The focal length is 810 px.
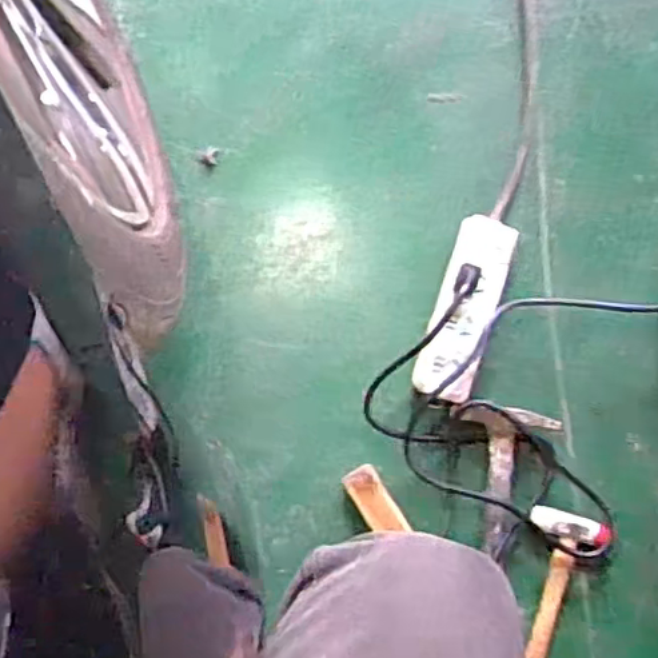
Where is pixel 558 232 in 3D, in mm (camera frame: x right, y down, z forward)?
(223, -93, 776)

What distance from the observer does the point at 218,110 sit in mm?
810

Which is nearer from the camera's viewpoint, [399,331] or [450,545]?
[450,545]

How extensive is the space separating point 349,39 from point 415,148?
133 millimetres

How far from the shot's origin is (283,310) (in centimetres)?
79.3

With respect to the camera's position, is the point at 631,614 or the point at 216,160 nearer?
the point at 631,614

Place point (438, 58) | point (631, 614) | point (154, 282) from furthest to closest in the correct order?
1. point (438, 58)
2. point (631, 614)
3. point (154, 282)

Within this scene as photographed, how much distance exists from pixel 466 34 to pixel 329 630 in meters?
0.58

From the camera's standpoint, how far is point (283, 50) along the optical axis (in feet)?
2.67

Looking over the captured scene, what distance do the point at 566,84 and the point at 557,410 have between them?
0.32m

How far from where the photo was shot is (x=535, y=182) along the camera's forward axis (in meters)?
0.78

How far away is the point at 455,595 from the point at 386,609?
1.97 inches

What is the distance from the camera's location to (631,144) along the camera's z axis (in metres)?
0.78

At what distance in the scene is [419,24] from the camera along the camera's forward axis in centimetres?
80.7

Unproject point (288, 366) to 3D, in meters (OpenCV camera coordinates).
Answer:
(-0.038, 0.036, 0.788)

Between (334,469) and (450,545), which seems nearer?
(450,545)

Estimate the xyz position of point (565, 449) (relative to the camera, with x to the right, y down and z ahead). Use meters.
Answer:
(0.220, 0.112, 0.745)

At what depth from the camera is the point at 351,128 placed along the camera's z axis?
0.80 metres

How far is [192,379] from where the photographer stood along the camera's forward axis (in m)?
0.79

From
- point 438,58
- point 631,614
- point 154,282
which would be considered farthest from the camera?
point 438,58

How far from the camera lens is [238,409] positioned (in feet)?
2.61

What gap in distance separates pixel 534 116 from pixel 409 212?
0.516 feet

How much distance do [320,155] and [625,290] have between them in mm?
323
